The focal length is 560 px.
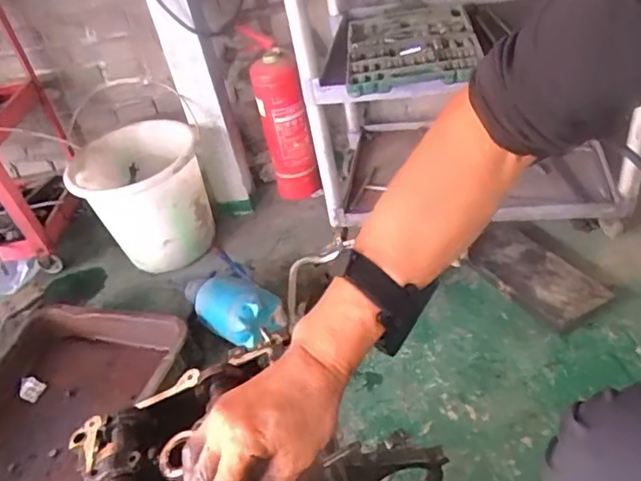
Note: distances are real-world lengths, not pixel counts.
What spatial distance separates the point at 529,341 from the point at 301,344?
34.65 inches

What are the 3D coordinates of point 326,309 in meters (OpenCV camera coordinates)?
(0.005, 0.049, 0.392)

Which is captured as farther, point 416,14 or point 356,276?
point 416,14

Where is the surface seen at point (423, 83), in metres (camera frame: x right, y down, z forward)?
(0.207, -0.312, 1.121)

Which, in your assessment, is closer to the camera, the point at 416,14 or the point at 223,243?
the point at 416,14

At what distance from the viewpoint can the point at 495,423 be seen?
3.309 feet

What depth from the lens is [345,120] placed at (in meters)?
1.75

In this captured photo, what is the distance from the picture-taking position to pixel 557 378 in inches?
42.00

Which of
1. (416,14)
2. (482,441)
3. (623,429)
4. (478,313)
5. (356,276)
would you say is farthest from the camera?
(416,14)

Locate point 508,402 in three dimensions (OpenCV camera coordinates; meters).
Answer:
(0.358, 0.308, 1.044)

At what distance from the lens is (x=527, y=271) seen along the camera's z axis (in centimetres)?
123.3

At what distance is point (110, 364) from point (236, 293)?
0.35 meters

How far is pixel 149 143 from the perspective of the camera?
1.43 meters

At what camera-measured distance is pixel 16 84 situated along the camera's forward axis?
145.5cm

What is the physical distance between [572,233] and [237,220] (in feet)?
2.86

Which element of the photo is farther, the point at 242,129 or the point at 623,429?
the point at 242,129

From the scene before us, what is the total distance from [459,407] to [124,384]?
0.74 metres

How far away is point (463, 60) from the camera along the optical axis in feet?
3.69

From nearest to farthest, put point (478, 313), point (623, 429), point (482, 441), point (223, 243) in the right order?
point (623, 429)
point (482, 441)
point (478, 313)
point (223, 243)

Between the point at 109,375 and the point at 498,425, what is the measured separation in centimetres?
84.3

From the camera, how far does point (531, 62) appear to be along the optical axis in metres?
0.33

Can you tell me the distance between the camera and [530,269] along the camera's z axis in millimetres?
1236

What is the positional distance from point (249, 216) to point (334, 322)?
121.7 cm
